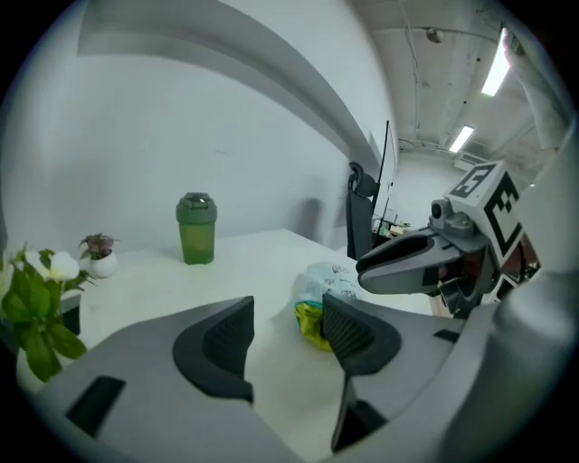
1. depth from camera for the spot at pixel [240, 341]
Maybe 0.068 m.
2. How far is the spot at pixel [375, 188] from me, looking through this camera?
The spot at pixel [375, 188] sits about 0.834 m away.
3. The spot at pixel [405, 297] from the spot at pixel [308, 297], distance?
Roughly 0.279 m in a straight line.
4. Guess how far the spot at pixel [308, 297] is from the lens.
Approximately 0.190 m.
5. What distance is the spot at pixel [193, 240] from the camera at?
The camera is 0.247 m from the spot at pixel [193, 240].
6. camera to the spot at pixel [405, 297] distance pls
About 0.260 m from the camera.
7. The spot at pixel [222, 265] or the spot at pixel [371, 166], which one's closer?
It's the spot at pixel [222, 265].
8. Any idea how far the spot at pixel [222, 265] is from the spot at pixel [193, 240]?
Roughly 0.088 m in a straight line.
